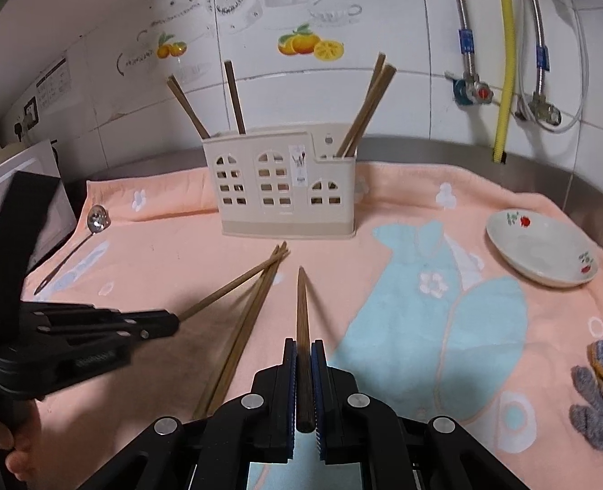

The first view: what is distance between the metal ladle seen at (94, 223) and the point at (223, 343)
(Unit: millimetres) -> Just about 483 mm.
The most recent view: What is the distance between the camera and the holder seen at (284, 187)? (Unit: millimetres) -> About 337 mm from the camera.
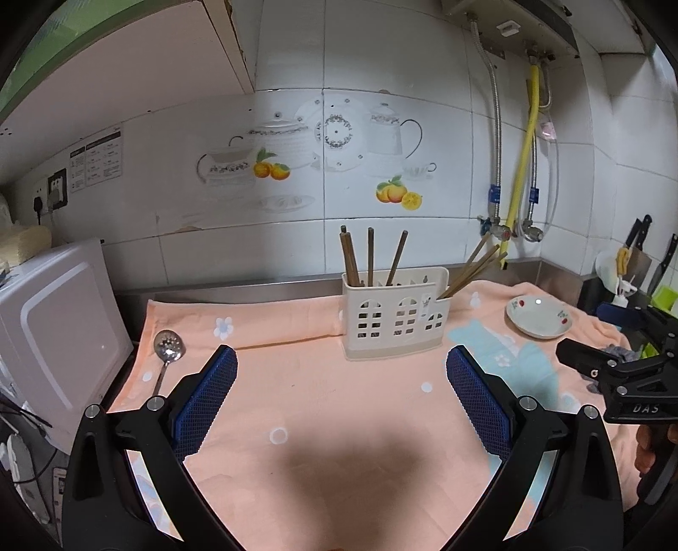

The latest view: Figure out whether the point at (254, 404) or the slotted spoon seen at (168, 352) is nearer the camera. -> the point at (254, 404)
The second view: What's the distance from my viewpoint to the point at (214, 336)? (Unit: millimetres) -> Looks like 449 mm.
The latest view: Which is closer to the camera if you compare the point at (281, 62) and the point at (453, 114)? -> The point at (281, 62) is closer to the camera.
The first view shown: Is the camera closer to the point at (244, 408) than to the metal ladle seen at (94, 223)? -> yep
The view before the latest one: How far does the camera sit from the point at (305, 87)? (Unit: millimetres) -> Somewhere near 387 mm.
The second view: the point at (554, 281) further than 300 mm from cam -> yep
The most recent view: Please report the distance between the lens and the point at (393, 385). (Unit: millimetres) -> Around 380 mm.
